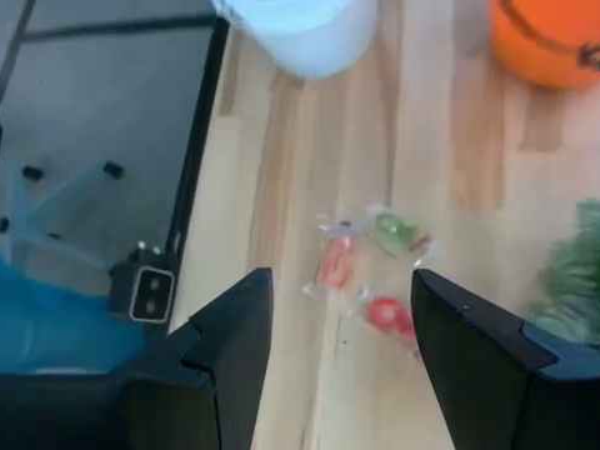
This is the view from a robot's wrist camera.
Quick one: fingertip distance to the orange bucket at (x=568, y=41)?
I estimate 24.1cm.
